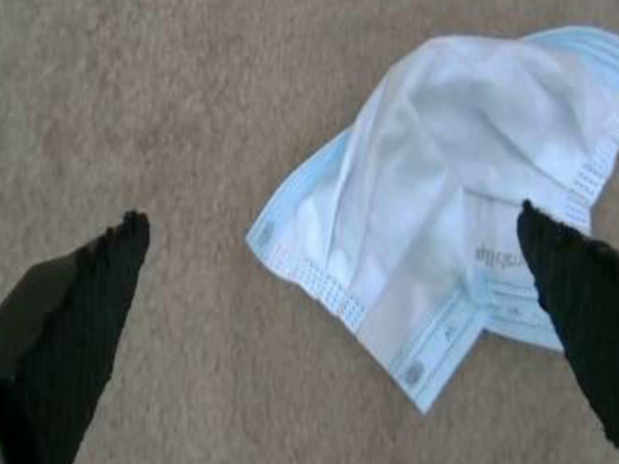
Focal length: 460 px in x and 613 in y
Question: Measure the surface at (425, 224) to the surface at (6, 74), straight line.
[1] 3.3 in
[2] 7.1 in
Answer: [2] 7.1 in

Question: Would you say the surface at (425, 224) lies more than 3 in from where the camera is?
[1] Yes
[2] No
Answer: [1] Yes

Question: Depth estimate for the surface at (70, 62), please.
[1] 16.1 in
[2] 7.5 in
Answer: [2] 7.5 in

Question: Given 6 in, is the surface at (29, 422) nearer the camera than that?
[1] Yes
[2] No
Answer: [1] Yes

Question: How far is the surface at (310, 317) from where the picture was taken?
[1] 7.1 in
[2] 3.3 in
Answer: [1] 7.1 in

Question: How far is the surface at (6, 74) from me, looking through this camera?
[1] 14.9 in
[2] 2.0 in
[3] 7.6 in
[4] 3.9 in
Answer: [3] 7.6 in

Question: What's the distance from my viewpoint to the surface at (208, 165)?
[1] 15.2 in
[2] 3.5 in
[3] 7.3 in
Answer: [3] 7.3 in

